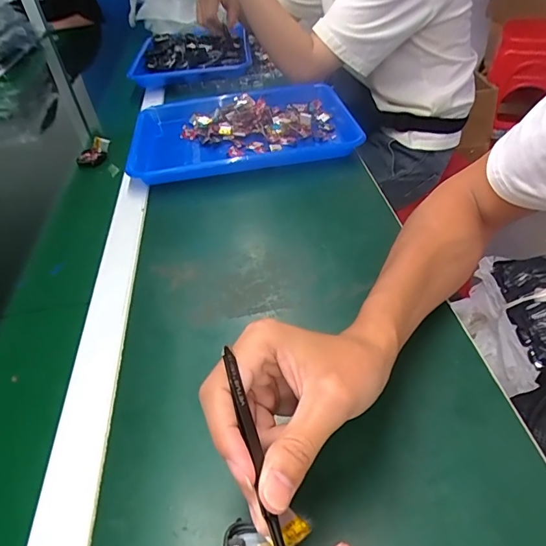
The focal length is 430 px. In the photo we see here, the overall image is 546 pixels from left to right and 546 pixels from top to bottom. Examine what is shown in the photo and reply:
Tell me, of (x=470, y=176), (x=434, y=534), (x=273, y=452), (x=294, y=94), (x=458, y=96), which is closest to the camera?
(x=273, y=452)

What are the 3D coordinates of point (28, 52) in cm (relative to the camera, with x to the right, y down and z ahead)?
(-70.8, -63.9, 125.8)

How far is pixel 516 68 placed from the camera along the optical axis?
1501mm

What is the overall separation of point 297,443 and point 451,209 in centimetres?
27.1

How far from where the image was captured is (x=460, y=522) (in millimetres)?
263

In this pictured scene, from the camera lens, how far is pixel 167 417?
33.6cm

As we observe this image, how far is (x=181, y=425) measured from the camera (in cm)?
33.3

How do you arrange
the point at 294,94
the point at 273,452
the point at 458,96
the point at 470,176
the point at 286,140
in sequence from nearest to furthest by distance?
the point at 273,452 → the point at 470,176 → the point at 286,140 → the point at 294,94 → the point at 458,96

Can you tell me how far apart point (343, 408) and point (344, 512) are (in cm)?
9.0

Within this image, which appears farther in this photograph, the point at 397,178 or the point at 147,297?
the point at 397,178

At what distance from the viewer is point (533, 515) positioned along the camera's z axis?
26.3 centimetres

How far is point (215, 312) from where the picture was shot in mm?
415

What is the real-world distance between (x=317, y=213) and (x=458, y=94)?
56.2 cm

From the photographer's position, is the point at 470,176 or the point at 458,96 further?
the point at 458,96

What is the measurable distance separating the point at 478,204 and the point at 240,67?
642mm

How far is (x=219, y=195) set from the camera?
599mm

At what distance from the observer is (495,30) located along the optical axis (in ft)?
6.025

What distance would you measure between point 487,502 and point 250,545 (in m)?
0.152

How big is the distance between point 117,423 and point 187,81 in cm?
73.0

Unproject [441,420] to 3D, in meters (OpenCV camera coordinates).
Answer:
(0.123, 0.107, 0.317)

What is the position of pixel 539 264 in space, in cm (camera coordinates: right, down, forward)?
(51.9, -1.7, 84.7)

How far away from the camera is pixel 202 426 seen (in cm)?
33.2

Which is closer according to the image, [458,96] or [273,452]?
[273,452]
